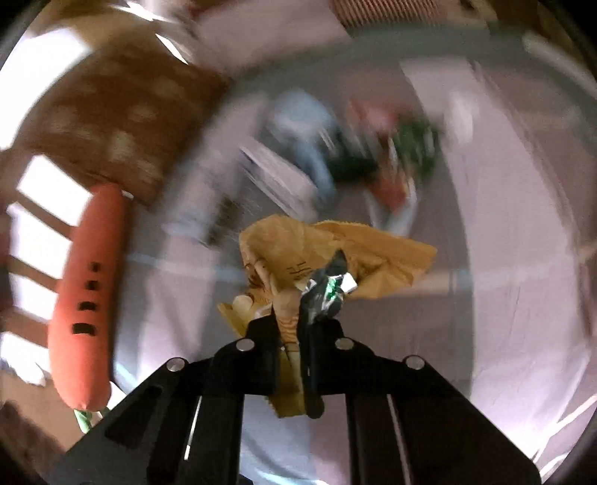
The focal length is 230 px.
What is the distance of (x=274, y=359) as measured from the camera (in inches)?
2.93

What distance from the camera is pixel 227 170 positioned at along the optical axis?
0.344 meters

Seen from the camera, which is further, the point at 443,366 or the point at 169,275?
the point at 169,275

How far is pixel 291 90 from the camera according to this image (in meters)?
0.400

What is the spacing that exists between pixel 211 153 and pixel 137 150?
0.543 ft

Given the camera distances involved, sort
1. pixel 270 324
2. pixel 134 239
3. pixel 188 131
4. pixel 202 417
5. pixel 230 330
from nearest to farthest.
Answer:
pixel 202 417 → pixel 270 324 → pixel 230 330 → pixel 134 239 → pixel 188 131

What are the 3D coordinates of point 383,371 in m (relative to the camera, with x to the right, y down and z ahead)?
(0.030, 0.044, 0.066)

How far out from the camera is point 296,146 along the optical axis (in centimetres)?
26.1

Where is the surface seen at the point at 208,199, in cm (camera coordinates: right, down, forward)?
(-13.4, -6.7, 33.2)

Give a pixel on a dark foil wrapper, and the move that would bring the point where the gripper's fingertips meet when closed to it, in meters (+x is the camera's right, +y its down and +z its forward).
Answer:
(325, 291), offset (0.012, -0.015, -0.029)

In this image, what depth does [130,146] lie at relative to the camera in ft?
1.150

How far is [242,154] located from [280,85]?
0.233 m

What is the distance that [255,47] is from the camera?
19.16 inches

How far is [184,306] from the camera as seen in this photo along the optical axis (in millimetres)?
259

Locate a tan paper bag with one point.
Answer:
(333, 246)

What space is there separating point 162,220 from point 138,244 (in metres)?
0.080

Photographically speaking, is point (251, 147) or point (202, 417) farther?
point (251, 147)

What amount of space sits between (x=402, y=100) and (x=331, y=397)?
0.377 m

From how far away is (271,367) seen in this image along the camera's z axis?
0.071m
